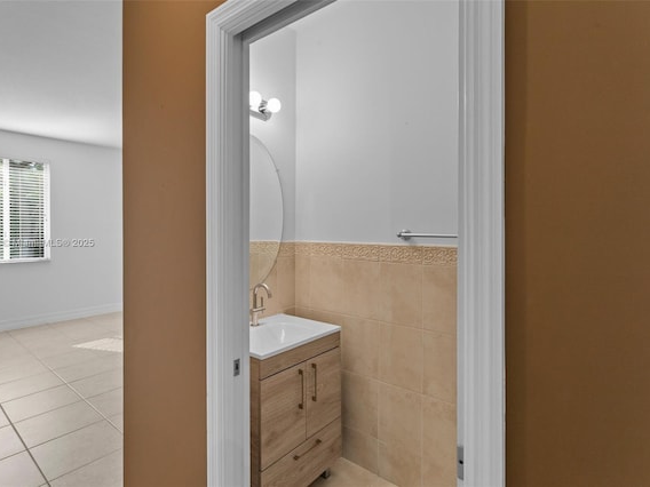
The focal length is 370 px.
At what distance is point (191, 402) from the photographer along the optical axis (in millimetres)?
1268

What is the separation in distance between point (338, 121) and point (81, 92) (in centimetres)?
272

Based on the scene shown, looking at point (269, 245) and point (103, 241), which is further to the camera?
point (103, 241)

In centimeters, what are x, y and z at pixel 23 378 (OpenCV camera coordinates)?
(-277, 124, 335)

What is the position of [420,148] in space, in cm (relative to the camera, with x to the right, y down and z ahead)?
(51, -52, 204)

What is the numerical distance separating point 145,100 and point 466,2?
1.22m

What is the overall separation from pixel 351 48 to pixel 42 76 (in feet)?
8.87

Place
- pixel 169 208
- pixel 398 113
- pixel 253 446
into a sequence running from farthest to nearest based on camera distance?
pixel 398 113
pixel 253 446
pixel 169 208

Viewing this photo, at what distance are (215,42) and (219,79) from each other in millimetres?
119

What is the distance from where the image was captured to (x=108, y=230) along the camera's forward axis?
5.95m

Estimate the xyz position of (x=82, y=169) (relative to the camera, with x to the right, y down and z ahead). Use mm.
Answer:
(-3676, -1120, 5575)

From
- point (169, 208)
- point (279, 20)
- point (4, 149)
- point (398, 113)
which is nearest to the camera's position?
point (279, 20)

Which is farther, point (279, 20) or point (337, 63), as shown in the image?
point (337, 63)

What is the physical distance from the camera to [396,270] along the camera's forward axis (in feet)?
6.91

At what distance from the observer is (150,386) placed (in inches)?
57.1

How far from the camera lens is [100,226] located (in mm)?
5825

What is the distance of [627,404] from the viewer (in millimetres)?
560

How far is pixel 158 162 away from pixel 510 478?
4.54ft

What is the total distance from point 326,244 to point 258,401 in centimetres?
108

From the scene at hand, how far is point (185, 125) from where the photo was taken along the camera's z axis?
4.18ft

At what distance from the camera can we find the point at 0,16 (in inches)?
88.5

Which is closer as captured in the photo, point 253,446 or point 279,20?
point 279,20

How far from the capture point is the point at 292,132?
2.58 meters
